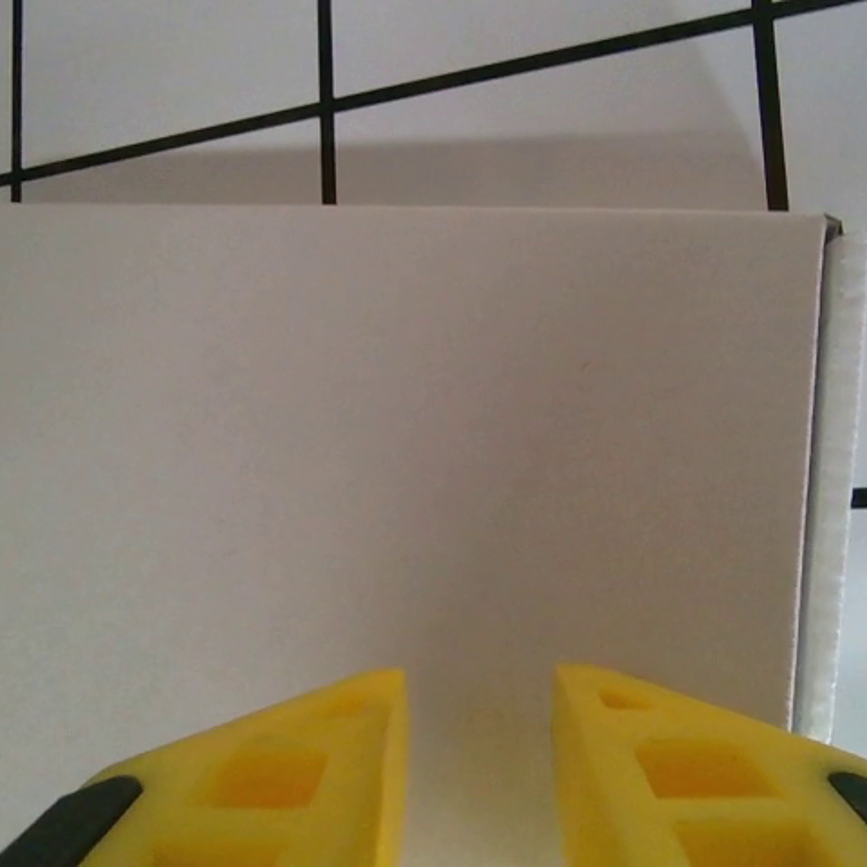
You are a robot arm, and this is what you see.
(1) Compute the x-y correction (tool frame, no approach) needed to point the gripper at the white thin-cardboard paper box at pixel <223, 461>. Give it in millimeters.
Solution: left: 40 mm and up: 19 mm
(2) What's the depth to the white thin-cardboard paper box at pixel <223, 461> in millimeters?
Solution: about 114 mm
